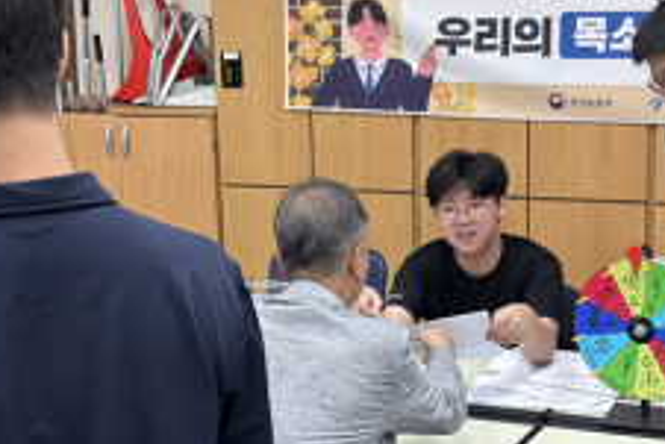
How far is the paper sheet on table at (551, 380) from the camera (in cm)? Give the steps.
Opposite edges: (469, 385), (618, 395)
Physical size ≈ 34.3 cm
Size in pixels = √((618 − 469)² + (395 − 385)²) = 149 px
Focal length ≈ 1370 px
Distance = focal length × physical size / size in pixels = 1370 × 34.3 / 149 = 315.4 cm
